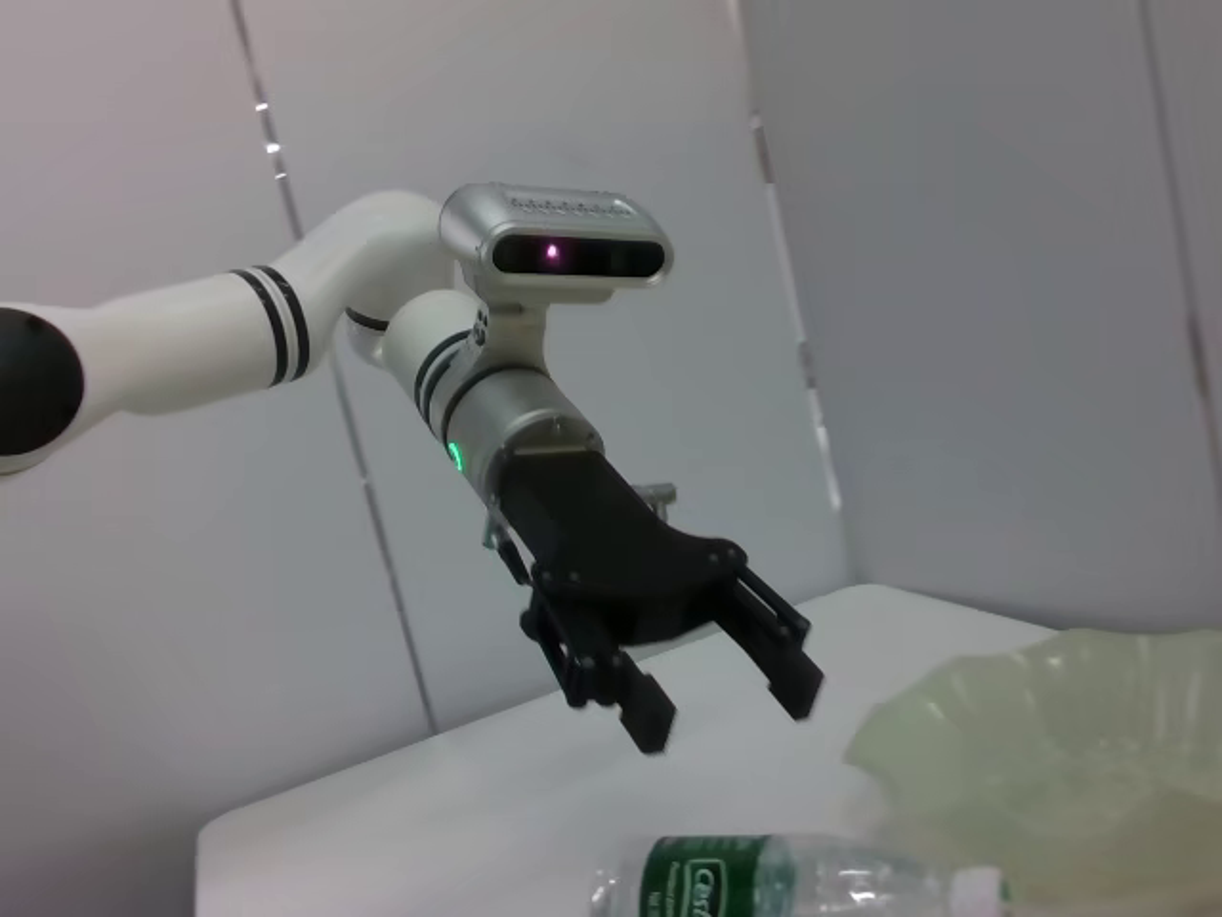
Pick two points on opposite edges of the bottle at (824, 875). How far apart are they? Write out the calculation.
Physical span ≈ 18.9 cm
Edge pixels: (596, 875), (999, 875)
Span in pixels = 999 − 596 = 403 px
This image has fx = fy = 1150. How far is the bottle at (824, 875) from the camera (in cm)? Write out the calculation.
Depth = focal length × physical span / span in pixels = 1150 × 18.9 / 403 = 53.9 cm
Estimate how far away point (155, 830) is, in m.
0.89
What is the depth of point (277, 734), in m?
0.91
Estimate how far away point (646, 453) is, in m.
1.01
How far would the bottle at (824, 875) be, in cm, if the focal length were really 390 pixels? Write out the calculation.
Depth = focal length × physical span / span in pixels = 390 × 18.9 / 403 = 18.3 cm
